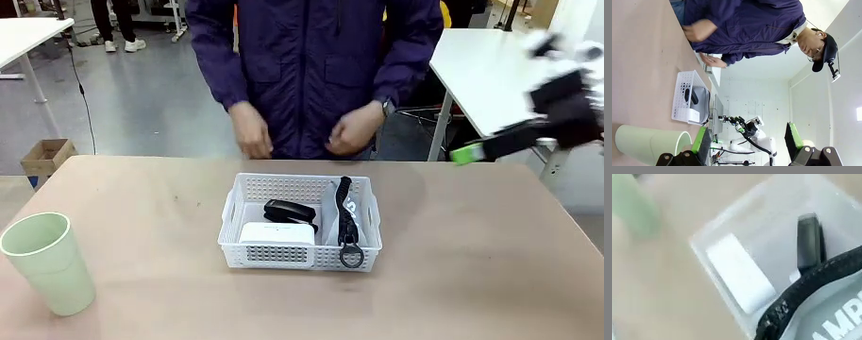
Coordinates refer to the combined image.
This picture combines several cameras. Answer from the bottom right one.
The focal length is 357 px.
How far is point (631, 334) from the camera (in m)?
0.651
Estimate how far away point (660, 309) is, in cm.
65.1
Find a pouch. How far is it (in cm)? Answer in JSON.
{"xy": [855, 314], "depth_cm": 40.5}
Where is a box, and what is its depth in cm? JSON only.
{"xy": [741, 271], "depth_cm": 46.5}
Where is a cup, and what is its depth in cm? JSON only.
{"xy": [628, 197], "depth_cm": 65.4}
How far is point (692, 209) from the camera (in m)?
0.756
